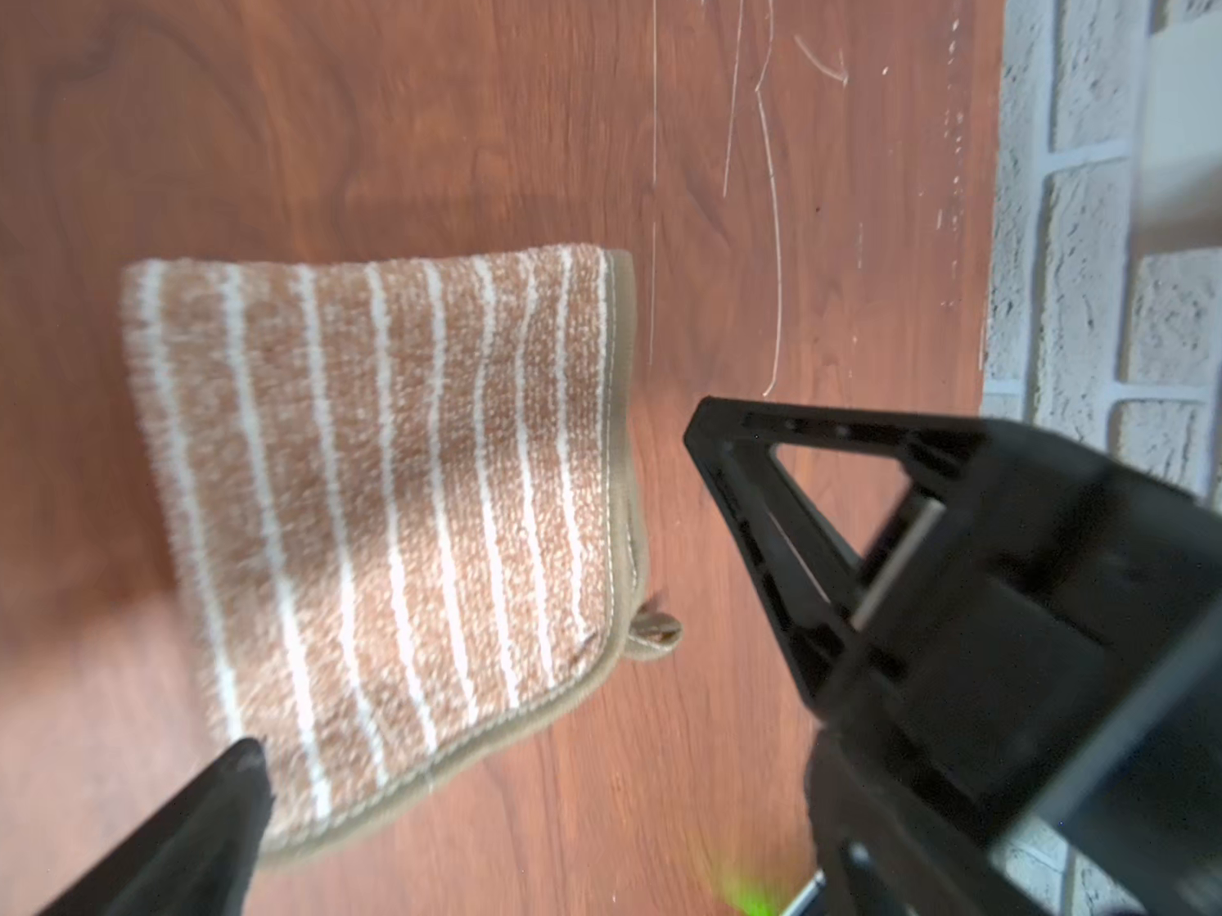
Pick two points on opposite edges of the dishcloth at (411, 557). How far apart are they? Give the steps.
Real size ≈ 13.8 cm
Edge pixels: (371, 262), (442, 783)
Size in the image = √((442 - 371)² + (783 - 262)²) = 526 px
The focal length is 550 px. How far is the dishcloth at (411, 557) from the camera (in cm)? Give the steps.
Distance = focal length · real size / size in the image = 550 · 13.8 / 526 = 14.4 cm
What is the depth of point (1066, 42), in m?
0.372
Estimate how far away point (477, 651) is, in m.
0.163
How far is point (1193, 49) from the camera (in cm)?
33.2
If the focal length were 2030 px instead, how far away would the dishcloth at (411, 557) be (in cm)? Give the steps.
Distance = focal length · real size / size in the image = 2030 · 13.8 / 526 = 53.3 cm
